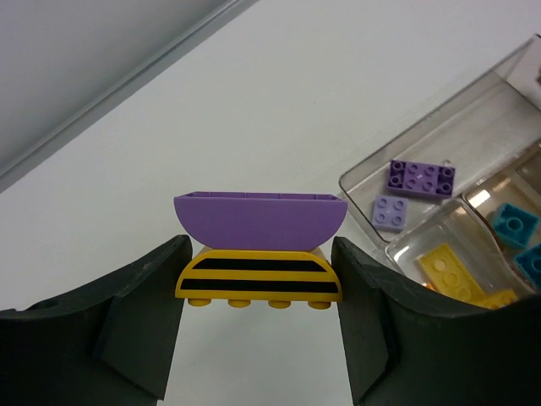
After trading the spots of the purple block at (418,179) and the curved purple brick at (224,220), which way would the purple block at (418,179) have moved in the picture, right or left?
left

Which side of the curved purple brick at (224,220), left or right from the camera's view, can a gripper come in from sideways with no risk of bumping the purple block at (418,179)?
left

